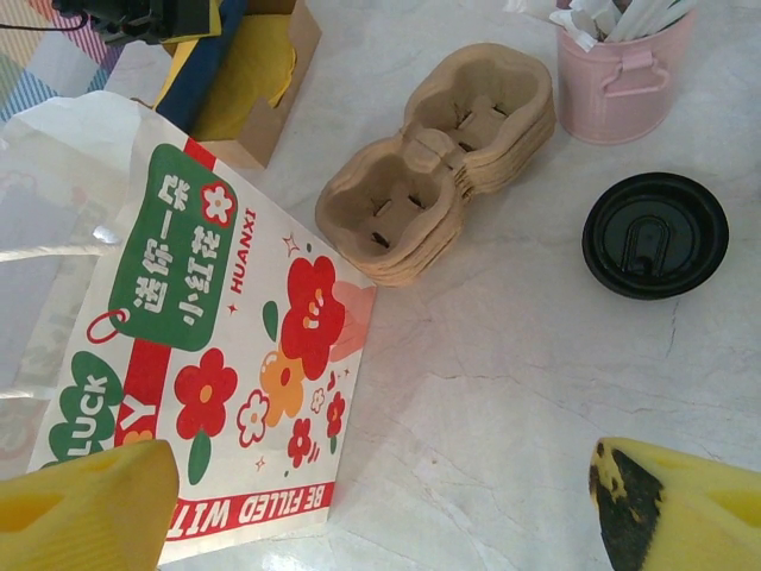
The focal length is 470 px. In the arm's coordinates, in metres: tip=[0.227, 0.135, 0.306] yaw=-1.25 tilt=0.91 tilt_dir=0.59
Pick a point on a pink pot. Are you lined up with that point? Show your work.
Pink pot: pixel (618, 83)
Going straight down, the gripper lands at: (510, 479)
Error right in the image ≈ 0.117 m
Error up in the image ≈ 0.267 m
Image right, in the arm's axes = (cos(yaw), sin(yaw)) = (cos(-1.25), sin(-1.25)) = (0.315, -0.949)
Image up, in the arm's axes = (-sin(yaw), cos(yaw)) = (0.949, 0.315)
Move = error right · image right + error up · image up = 0.117 · (0.315, -0.949) + 0.267 · (0.949, 0.315) = (0.290, -0.027) m
Target = tip + move = (0.227, 0.135) + (0.290, -0.027) = (0.517, 0.108) m
Length of the move = √(0.290² + (-0.027)²) = 0.291 m
Lined up (within 0.02 m)? 0.291 ≥ 0.02, so no
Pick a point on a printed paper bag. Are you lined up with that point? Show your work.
Printed paper bag: pixel (178, 321)
Going straight down, the gripper lands at: (510, 479)
Error right in the image ≈ -0.130 m
Error up in the image ≈ 0.069 m
Image right, in the arm's axes = (cos(yaw), sin(yaw)) = (cos(-1.25), sin(-1.25)) = (0.315, -0.949)
Image up, in the arm's axes = (-sin(yaw), cos(yaw)) = (0.949, 0.315)
Move = error right · image right + error up · image up = -0.130 · (0.315, -0.949) + 0.069 · (0.949, 0.315) = (0.025, 0.145) m
Target = tip + move = (0.227, 0.135) + (0.025, 0.145) = (0.252, 0.280) m
Length of the move = √(0.025² + 0.145²) = 0.147 m
Lined up (within 0.02 m)? 0.147 ≥ 0.02, so no
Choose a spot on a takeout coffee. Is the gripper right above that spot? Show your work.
Takeout coffee: pixel (655, 234)
Going straight down, the gripper lands at: (510, 479)
Error right in the image ≈ 0.126 m
Error up in the image ≈ 0.165 m
Image right, in the arm's axes = (cos(yaw), sin(yaw)) = (cos(-1.25), sin(-1.25)) = (0.315, -0.949)
Image up, in the arm's axes = (-sin(yaw), cos(yaw)) = (0.949, 0.315)
Move = error right · image right + error up · image up = 0.126 · (0.315, -0.949) + 0.165 · (0.949, 0.315) = (0.196, -0.068) m
Target = tip + move = (0.227, 0.135) + (0.196, -0.068) = (0.423, 0.067) m
Length of the move = √(0.196² + (-0.068)²) = 0.207 m
Lined up (within 0.02 m)? 0.207 ≥ 0.02, so no
